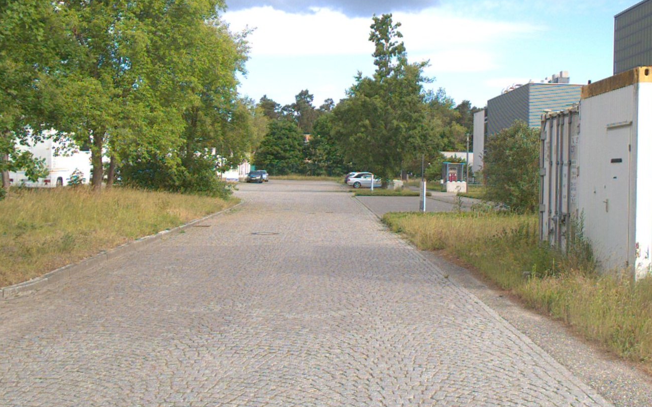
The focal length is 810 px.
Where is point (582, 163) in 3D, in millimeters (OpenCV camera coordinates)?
(3988, -596, 12537)

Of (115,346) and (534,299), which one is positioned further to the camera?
(534,299)

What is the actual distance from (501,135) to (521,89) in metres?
42.8

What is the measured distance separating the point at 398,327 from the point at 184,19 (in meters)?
22.2

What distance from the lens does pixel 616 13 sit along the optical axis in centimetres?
4642

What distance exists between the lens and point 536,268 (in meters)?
10.5

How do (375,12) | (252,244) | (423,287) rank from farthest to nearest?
1. (375,12)
2. (252,244)
3. (423,287)

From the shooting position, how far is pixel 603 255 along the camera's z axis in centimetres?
1146

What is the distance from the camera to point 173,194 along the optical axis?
2993cm

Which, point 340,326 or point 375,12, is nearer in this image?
point 340,326

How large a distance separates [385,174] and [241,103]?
30.5 m

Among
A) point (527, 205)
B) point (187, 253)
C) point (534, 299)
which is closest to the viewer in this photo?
point (534, 299)

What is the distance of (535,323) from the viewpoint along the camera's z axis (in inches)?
329

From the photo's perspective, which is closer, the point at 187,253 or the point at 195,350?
the point at 195,350

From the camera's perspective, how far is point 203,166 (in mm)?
37386

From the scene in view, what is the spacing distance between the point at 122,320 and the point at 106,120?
60.4 ft

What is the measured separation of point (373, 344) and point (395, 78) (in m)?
58.4

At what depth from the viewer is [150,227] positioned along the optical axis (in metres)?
19.5

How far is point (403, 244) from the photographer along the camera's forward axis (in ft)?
56.7

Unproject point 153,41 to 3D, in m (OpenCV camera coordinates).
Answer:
(-5.97, -5.36, 28.24)

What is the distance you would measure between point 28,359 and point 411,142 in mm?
58254

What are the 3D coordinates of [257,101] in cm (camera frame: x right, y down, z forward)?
(-308, -436, 3636)

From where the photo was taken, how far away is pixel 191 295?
10092 millimetres
